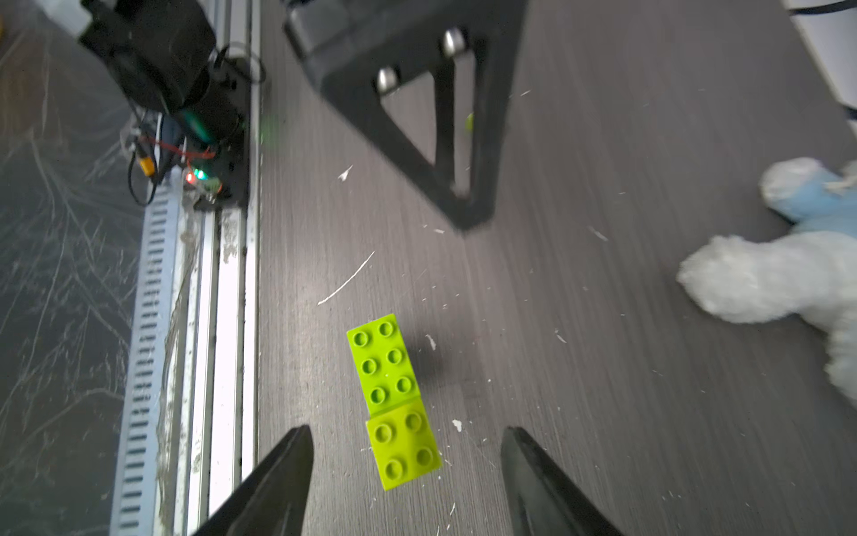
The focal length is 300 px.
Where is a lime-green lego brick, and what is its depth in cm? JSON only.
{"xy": [400, 429], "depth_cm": 15.3}
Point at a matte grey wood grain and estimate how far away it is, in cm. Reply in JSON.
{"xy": [688, 414], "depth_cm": 28.1}
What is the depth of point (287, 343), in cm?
30.9
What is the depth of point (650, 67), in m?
0.38
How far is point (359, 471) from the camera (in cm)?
27.8
